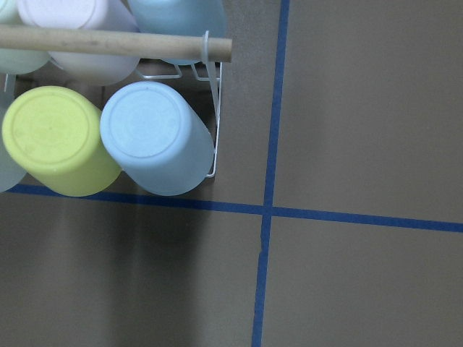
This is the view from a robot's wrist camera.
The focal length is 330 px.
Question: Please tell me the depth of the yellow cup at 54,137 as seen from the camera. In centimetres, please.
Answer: Looks like 20.8 cm.

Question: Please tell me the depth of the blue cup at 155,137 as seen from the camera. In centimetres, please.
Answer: Looks like 20.7 cm.

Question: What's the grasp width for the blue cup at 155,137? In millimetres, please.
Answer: Something like 59 mm.

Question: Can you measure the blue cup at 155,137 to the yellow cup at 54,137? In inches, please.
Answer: It comes to 2.5 in.

